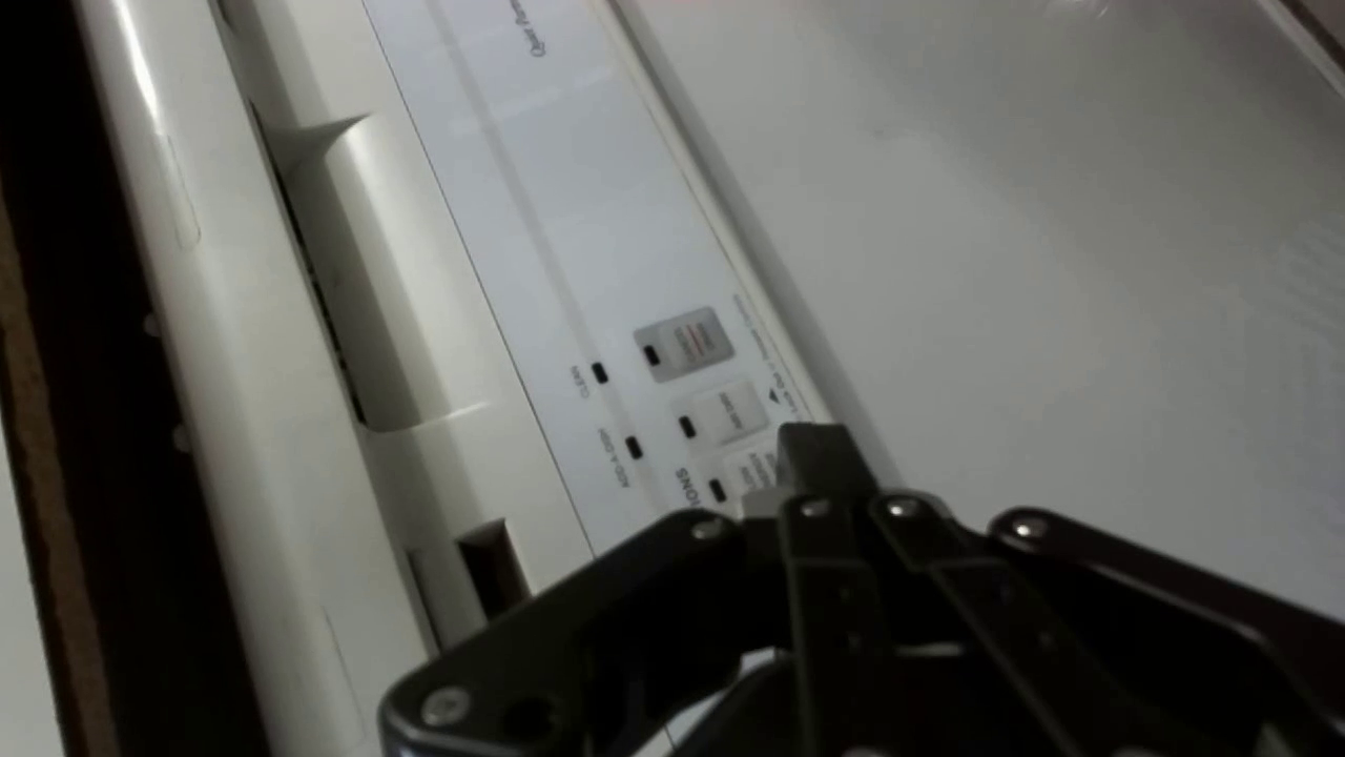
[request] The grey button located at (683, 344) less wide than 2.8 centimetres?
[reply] yes
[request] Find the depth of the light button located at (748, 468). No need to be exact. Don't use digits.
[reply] twenty centimetres
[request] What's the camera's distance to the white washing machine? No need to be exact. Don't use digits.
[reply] twenty-nine centimetres
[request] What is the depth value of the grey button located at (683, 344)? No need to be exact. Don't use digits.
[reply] twenty-one centimetres
